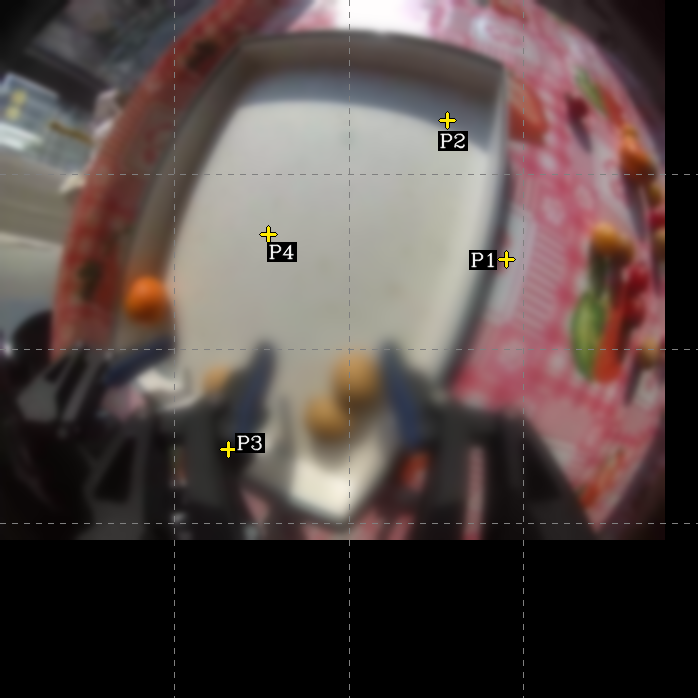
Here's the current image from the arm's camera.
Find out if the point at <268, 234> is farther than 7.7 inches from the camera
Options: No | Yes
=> No
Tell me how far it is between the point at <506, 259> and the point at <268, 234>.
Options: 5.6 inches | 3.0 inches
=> 5.6 inches
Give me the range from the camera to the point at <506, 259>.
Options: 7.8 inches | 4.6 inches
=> 4.6 inches
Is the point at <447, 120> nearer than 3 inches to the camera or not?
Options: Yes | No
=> No
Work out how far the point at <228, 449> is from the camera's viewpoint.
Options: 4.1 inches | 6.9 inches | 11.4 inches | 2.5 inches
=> 2.5 inches
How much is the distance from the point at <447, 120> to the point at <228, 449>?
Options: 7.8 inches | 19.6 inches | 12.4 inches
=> 7.8 inches
